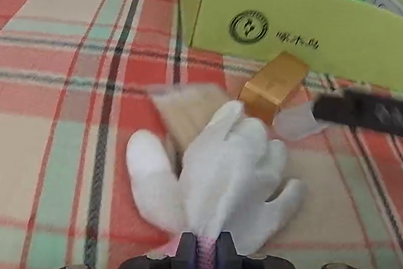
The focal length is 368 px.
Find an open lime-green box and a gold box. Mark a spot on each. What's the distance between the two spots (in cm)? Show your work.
Open lime-green box: at (310, 34), depth ≈ 32.2 cm
Gold box: at (275, 84), depth ≈ 28.0 cm
Difference in the image plane ≈ 7.1 cm
Depth difference = 32.2 - 28.0 = 4.2 cm
Distance = √(difference in the image plane² + depth difference²) = √(7.1² + 4.2²) = 8.2 cm
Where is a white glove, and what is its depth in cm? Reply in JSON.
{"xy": [231, 173], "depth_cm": 18.0}
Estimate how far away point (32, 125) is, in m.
0.219
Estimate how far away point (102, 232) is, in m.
0.184
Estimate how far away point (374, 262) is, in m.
0.212
